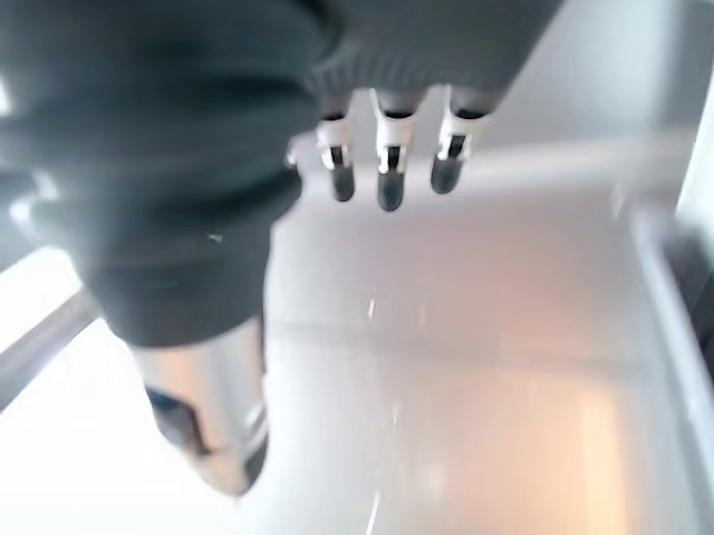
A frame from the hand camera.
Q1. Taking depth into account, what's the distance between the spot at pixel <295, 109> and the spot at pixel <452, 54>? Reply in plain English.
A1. The distance of the spot at pixel <295, 109> from the spot at pixel <452, 54> is about 3.6 cm.

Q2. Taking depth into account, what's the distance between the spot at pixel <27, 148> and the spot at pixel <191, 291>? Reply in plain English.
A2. The distance of the spot at pixel <27, 148> from the spot at pixel <191, 291> is about 3.1 cm.

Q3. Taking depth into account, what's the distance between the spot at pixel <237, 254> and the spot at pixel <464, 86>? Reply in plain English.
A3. The distance of the spot at pixel <237, 254> from the spot at pixel <464, 86> is about 6.5 cm.

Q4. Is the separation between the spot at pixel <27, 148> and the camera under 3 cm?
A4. no

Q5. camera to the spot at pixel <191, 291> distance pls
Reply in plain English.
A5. Measured from the camera, the spot at pixel <191, 291> is 6.7 cm away.

